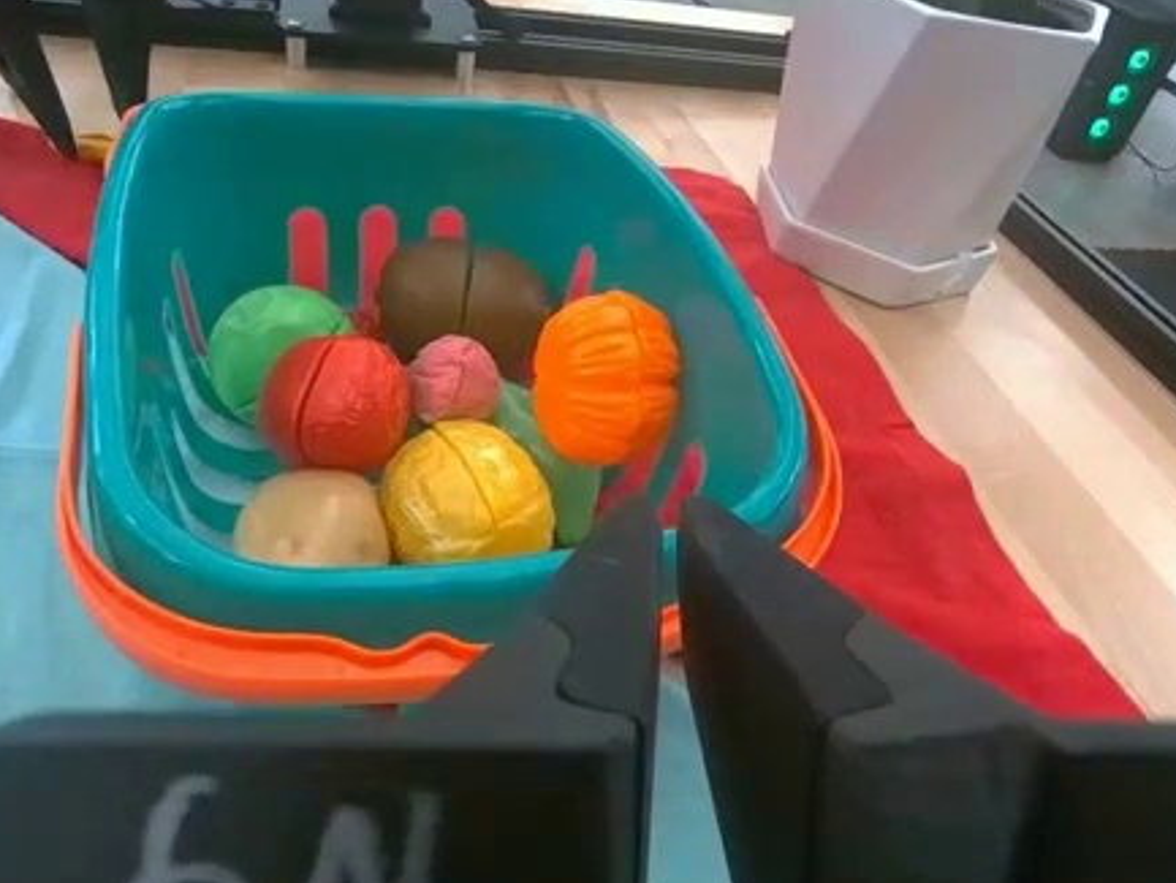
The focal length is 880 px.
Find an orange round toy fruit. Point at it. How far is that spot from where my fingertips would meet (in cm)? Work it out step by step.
Where the fingertips would meet: at (666, 556), depth ≈ 10.9 cm
Orange round toy fruit: at (609, 343), depth ≈ 25.3 cm
Forward = object depth - fingertip depth = 25.3 - 10.9 = 14.4 cm
Right of the fingertips ≈ -0.2 cm
Down from the fingertips ≈ -3.6 cm
Straight-line distance = √(forward² + right² + down²) = √(14.4² + (-0.2)² + (-3.6)²) = 14.8 cm
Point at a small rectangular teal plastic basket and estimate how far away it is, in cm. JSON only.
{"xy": [270, 183], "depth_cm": 31.8}
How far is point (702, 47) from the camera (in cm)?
66.2
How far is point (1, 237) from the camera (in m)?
0.362
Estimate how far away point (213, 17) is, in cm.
54.5
